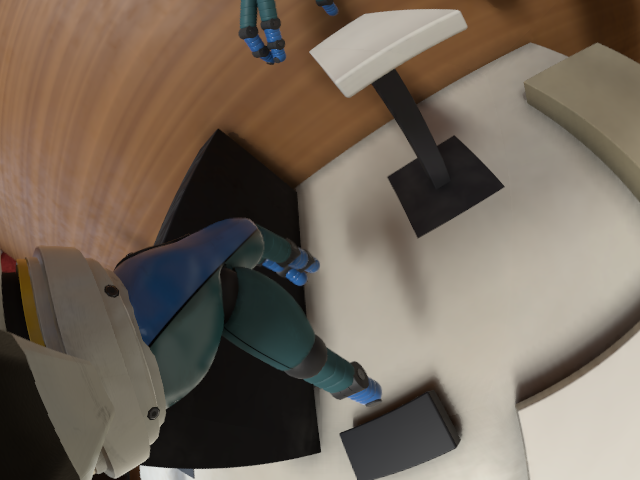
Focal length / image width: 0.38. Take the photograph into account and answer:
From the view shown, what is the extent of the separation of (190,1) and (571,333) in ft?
2.013

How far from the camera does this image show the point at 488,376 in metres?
0.155

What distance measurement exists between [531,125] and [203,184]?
449 mm

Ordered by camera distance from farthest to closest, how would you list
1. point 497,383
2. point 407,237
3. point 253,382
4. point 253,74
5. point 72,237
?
point 72,237, point 253,74, point 407,237, point 253,382, point 497,383

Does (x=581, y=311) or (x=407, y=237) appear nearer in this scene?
(x=581, y=311)

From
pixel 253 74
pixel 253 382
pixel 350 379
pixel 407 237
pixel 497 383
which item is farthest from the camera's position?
pixel 253 74

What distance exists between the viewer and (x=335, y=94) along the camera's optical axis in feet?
1.226

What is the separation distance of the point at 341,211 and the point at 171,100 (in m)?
0.366

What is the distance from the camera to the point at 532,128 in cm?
21.6

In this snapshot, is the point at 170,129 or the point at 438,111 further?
the point at 170,129

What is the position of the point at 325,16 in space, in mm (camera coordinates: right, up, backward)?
(8, 344, -266)

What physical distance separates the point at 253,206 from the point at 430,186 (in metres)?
0.252

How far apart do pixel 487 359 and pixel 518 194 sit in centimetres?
17.8

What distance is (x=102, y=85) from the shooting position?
26.1 centimetres

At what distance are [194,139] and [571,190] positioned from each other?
581mm

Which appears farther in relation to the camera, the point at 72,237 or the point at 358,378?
the point at 72,237

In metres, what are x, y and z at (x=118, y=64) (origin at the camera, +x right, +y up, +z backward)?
(-0.355, 0.310, -0.245)

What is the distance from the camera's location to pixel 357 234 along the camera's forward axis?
34.1 centimetres

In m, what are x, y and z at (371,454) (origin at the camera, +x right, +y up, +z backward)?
(0.047, -0.194, -0.159)

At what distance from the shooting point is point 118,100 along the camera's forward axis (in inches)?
11.64

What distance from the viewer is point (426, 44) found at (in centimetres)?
8.4

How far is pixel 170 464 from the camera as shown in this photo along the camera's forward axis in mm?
99

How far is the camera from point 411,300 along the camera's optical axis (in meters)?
0.244
